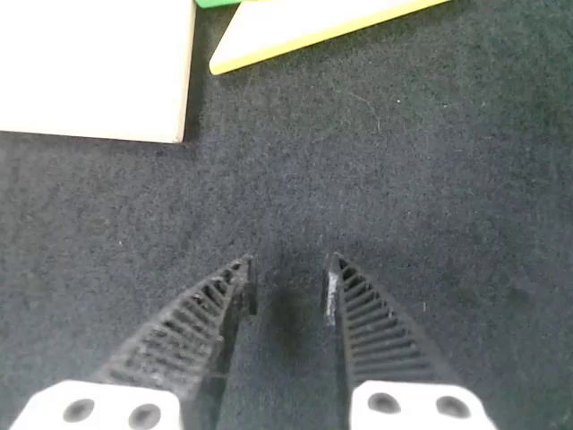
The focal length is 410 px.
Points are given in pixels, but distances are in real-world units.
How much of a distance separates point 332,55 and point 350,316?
0.098 metres

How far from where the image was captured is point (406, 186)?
0.150 metres

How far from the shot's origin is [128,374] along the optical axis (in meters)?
0.078

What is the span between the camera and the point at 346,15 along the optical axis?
0.146 metres

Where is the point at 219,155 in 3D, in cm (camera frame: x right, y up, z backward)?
(-2.2, 1.9, -14.8)

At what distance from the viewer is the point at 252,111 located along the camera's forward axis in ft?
0.493

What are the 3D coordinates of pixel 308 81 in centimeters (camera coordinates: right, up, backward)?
(1.0, 4.7, -15.2)

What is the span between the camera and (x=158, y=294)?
0.144m

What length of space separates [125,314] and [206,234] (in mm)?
39

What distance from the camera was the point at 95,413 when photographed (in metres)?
0.067

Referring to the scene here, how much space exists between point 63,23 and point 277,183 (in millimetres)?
92

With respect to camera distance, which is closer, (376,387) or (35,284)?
(376,387)

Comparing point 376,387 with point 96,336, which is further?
point 96,336

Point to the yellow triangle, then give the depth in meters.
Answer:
[304, 27], 0.145 meters

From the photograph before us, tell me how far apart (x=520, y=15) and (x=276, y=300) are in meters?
0.144

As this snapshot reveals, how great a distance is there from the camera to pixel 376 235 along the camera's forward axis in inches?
5.85

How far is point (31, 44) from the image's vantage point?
13.9cm
